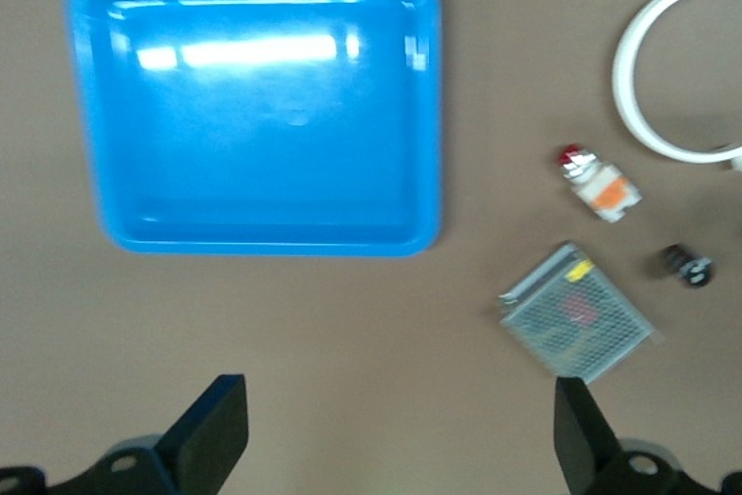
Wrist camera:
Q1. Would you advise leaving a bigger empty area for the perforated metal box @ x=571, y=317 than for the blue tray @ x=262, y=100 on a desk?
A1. no

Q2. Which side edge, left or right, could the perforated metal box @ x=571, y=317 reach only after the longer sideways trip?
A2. left

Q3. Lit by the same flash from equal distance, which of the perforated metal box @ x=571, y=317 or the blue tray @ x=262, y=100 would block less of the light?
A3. the perforated metal box

